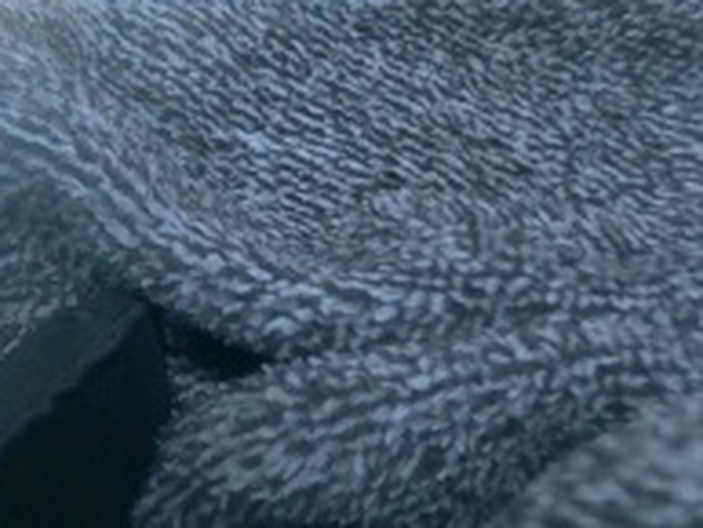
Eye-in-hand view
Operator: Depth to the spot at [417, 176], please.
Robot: 10.0 cm.
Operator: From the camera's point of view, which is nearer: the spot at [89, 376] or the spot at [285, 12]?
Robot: The spot at [89, 376].
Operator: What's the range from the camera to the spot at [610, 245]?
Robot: 9.3 cm.
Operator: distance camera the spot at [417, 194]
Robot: 9.9 cm.
